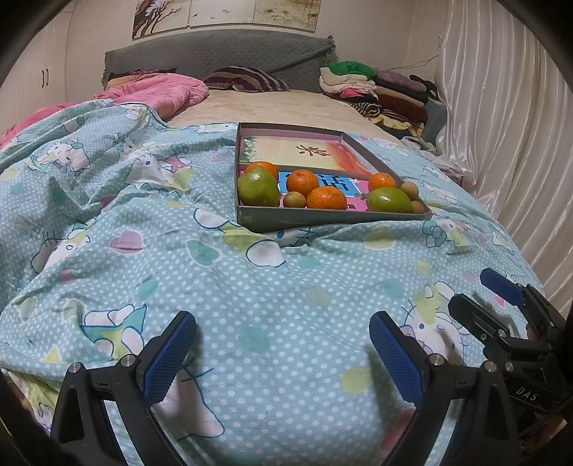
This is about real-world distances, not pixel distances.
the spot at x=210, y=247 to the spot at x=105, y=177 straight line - 0.211 m
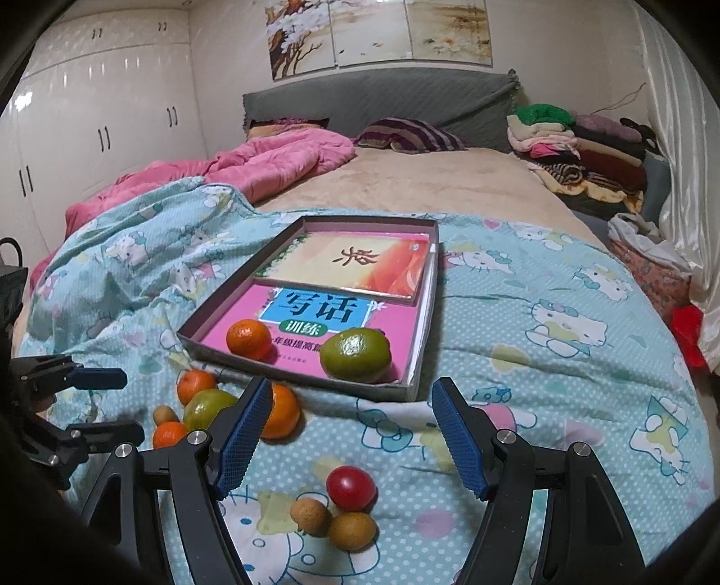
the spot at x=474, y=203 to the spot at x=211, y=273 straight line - 0.544 m
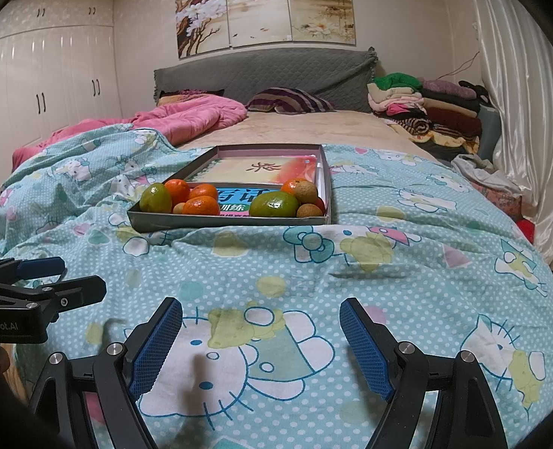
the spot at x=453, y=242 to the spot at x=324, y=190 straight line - 0.174 m
